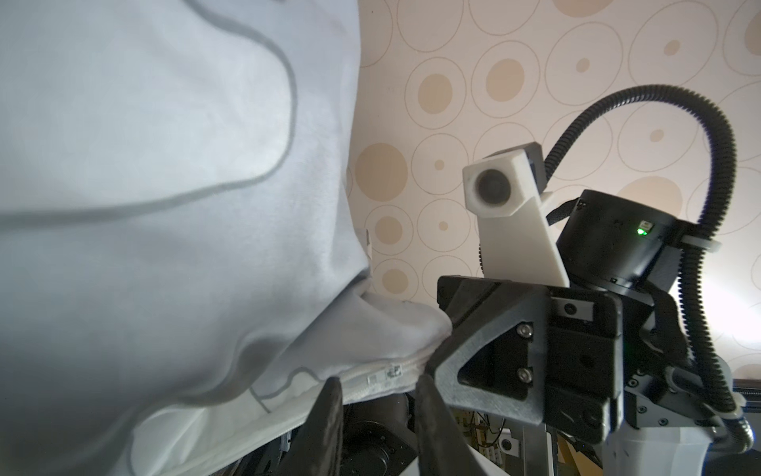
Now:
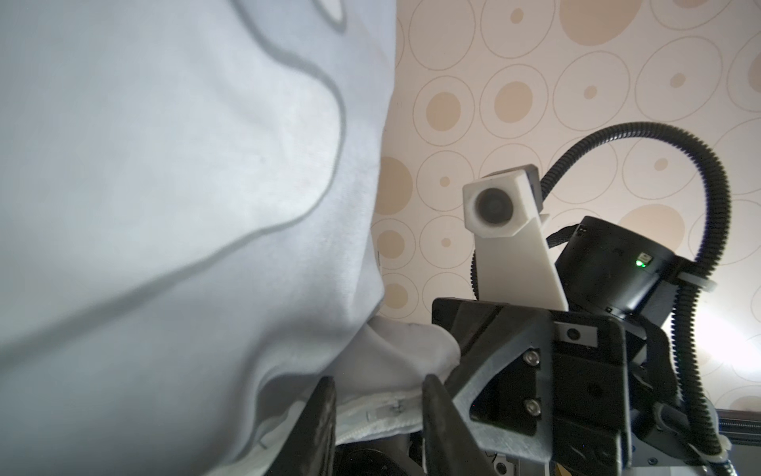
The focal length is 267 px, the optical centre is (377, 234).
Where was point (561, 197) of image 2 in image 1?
[558, 175]
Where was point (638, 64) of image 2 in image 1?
[631, 33]
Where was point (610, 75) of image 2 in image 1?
[602, 46]
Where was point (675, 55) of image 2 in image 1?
[669, 22]
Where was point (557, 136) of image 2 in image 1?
[550, 112]
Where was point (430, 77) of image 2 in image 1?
[420, 60]
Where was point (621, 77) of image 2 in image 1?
[614, 48]
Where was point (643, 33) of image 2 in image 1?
[635, 0]
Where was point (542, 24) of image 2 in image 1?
out of view
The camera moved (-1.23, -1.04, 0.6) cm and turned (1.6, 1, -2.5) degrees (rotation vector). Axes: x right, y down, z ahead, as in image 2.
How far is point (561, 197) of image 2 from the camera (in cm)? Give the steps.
In image 1: (558, 175)
Lens distortion: small
Without the rotation = (558, 175) rotated by (-1.6, -1, 2.5) degrees = (553, 191)
Shift in x = 553 - 561 = -8 px, too small to triangulate
Estimated depth ≈ 44.5 cm
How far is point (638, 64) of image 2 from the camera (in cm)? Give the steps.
In image 1: (631, 33)
Lens distortion: small, but non-square pixels can throw off triangulation
Estimated depth ≈ 38.5 cm
